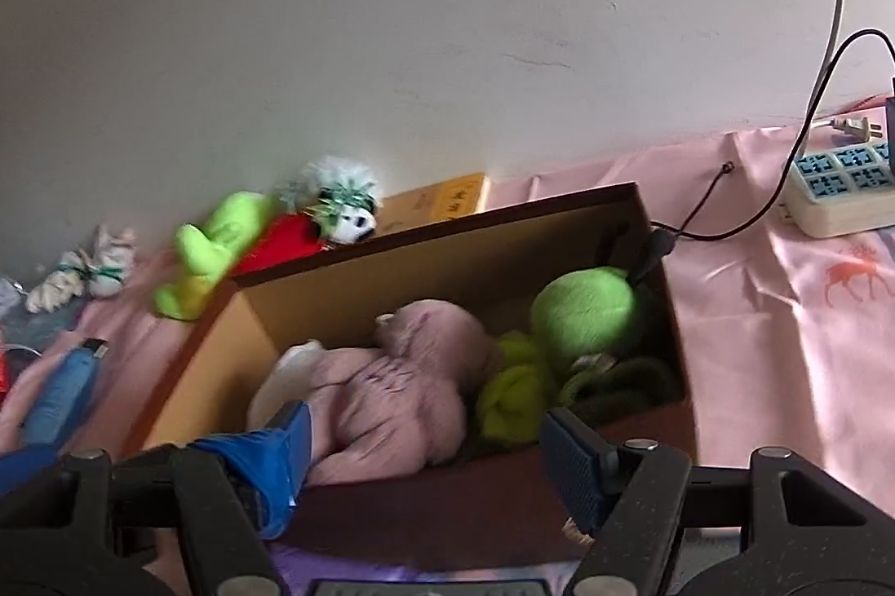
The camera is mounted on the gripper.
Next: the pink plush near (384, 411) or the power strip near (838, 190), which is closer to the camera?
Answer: The pink plush
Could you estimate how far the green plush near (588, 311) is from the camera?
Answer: 284 millimetres
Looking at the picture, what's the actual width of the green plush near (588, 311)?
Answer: 58 millimetres
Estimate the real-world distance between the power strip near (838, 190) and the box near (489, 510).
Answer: 380 millimetres
